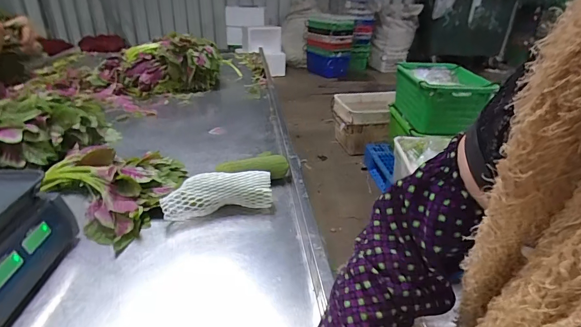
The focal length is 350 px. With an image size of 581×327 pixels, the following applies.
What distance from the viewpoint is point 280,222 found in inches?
27.98

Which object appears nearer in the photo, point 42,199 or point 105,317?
point 105,317

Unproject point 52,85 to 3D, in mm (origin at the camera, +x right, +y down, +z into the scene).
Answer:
(-908, -298, 1346)

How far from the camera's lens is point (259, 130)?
111.0 centimetres

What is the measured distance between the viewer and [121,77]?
4.232ft

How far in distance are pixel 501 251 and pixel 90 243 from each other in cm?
65.7

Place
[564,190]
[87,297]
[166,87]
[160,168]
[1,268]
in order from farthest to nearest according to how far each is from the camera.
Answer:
[166,87] → [160,168] → [87,297] → [1,268] → [564,190]

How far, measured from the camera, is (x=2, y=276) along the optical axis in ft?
1.60

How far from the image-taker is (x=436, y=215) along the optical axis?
30.4 centimetres

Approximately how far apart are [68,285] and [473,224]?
588 mm

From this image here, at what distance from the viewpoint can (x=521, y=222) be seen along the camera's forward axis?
0.746 ft

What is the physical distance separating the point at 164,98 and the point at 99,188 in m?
0.66

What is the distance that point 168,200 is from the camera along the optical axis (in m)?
0.68

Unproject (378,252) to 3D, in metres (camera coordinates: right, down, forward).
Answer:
(0.088, 0.089, 0.353)

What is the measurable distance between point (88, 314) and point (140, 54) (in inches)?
39.31

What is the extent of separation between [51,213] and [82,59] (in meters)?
0.90

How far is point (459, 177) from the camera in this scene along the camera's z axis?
291mm

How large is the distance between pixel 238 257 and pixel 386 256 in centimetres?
33.2

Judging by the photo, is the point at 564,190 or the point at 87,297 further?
the point at 87,297

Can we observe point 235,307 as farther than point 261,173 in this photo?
No

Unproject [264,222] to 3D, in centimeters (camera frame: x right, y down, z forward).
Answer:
(-5.3, 11.9, 70.8)

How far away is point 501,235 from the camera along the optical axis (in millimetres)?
237

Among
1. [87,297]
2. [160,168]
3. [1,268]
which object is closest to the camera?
[1,268]
